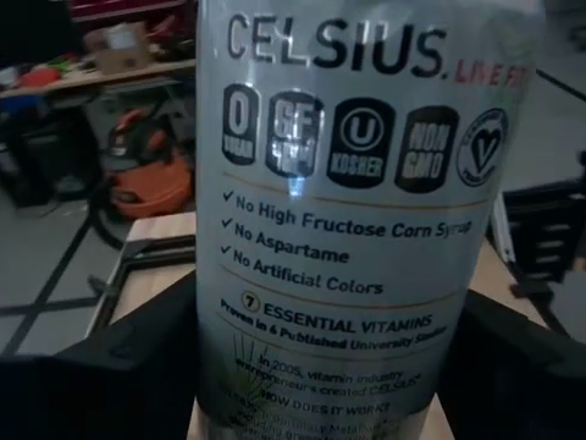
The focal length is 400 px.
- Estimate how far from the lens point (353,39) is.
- I'd estimate 5.2 cm.
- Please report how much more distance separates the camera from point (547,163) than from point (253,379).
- 254.2 cm behind.
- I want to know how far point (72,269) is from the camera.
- About 221.9 cm from the camera.
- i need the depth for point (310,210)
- I'd estimate 6.1 cm.
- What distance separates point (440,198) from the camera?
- The depth is 6.1 cm.
